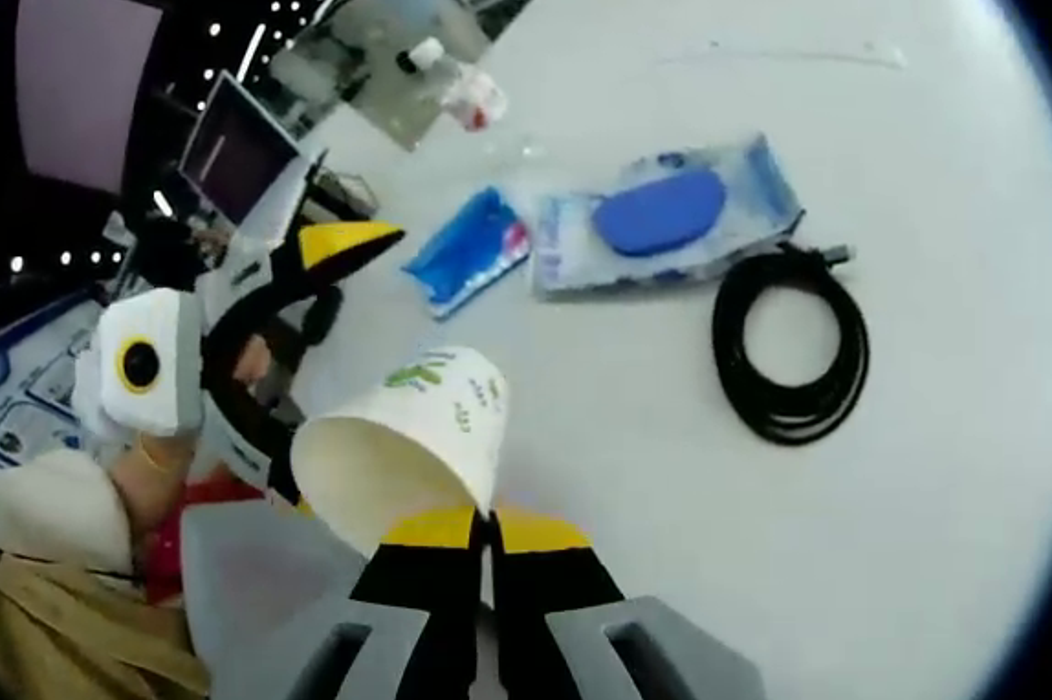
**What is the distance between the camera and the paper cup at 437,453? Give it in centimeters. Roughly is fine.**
11 cm, roughly.

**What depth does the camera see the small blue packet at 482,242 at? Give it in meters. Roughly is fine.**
0.37 m, roughly.

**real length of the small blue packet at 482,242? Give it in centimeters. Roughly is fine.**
Around 12 cm, longest side.

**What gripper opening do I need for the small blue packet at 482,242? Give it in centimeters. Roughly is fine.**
Just about 7 cm.

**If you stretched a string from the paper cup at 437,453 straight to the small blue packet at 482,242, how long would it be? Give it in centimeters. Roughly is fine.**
approx 30 cm

